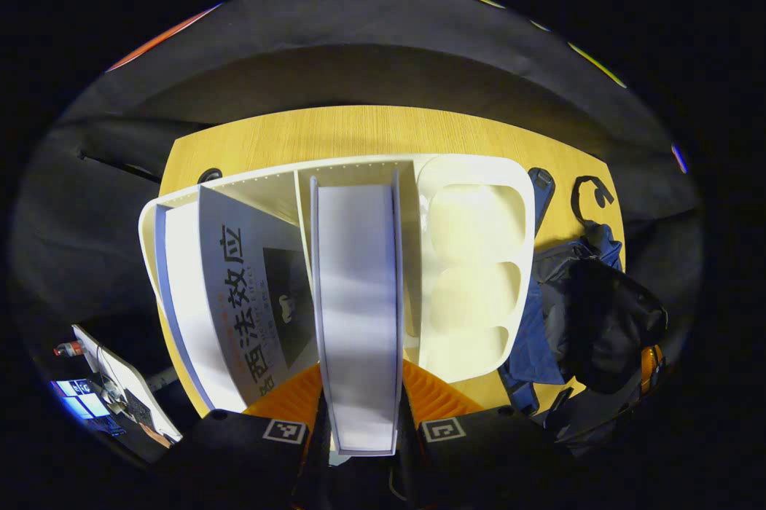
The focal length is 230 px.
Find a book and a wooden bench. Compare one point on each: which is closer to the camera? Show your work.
Book: pixel (358, 306), depth ≈ 9.8 cm
Wooden bench: pixel (368, 131), depth ≈ 32.1 cm
Compare the depths: 9.8 < 32.1
Answer: book
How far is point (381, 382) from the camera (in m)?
0.10
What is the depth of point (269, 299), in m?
0.15
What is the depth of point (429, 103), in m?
0.31
